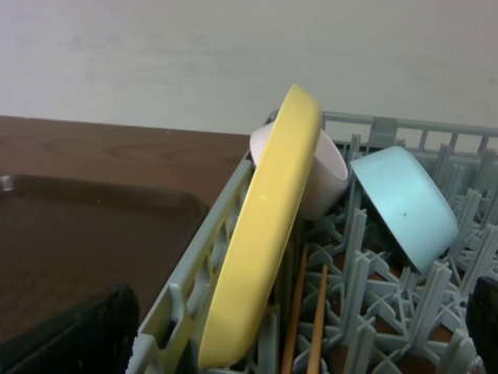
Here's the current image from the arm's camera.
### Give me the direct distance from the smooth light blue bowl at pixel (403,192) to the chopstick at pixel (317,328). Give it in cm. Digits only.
12.2

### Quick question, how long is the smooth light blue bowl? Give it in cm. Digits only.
10.0

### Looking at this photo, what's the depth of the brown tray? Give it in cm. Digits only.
35.6

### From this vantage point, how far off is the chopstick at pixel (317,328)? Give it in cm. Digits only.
24.9

